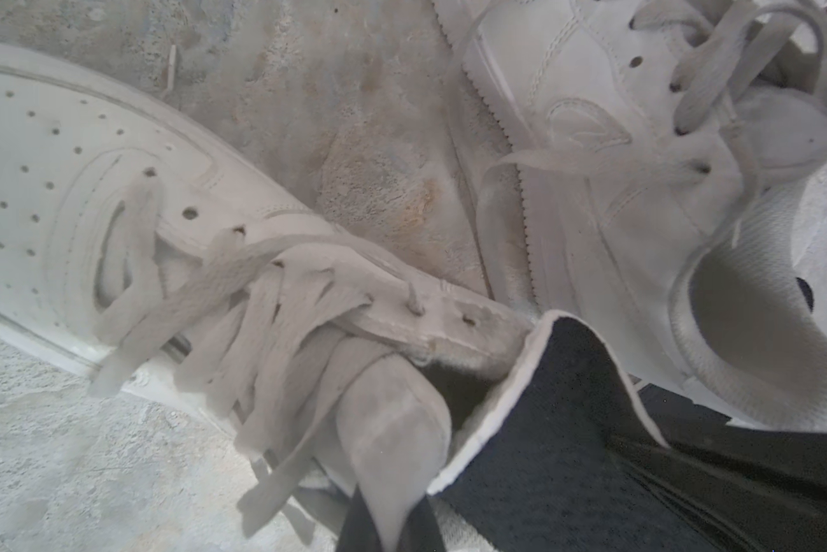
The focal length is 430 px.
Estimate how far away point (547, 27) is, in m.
0.174
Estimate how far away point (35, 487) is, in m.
0.185
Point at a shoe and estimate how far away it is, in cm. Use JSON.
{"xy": [671, 118], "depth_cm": 13.3}
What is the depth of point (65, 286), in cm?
12.9
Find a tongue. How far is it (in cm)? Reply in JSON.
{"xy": [790, 123], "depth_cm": 11.8}
